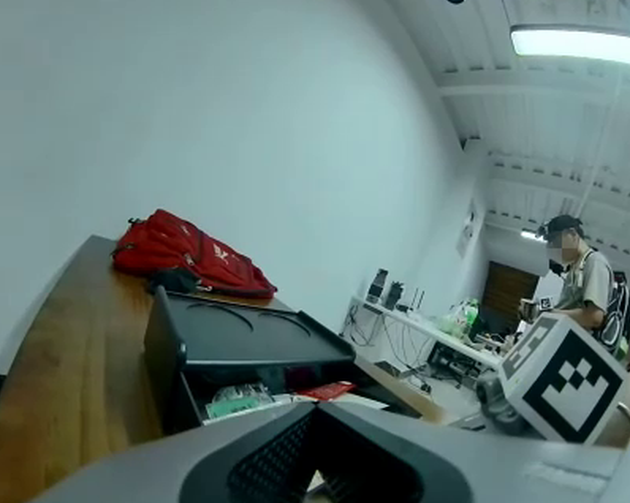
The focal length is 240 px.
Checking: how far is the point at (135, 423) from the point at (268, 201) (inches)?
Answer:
39.3 inches
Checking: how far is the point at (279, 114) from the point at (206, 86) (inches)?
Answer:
12.9 inches
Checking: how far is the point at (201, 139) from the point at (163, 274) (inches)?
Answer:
23.6 inches
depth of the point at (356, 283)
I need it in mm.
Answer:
1675 millimeters
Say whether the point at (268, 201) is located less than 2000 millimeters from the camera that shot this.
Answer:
yes
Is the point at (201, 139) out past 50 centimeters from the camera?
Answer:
yes
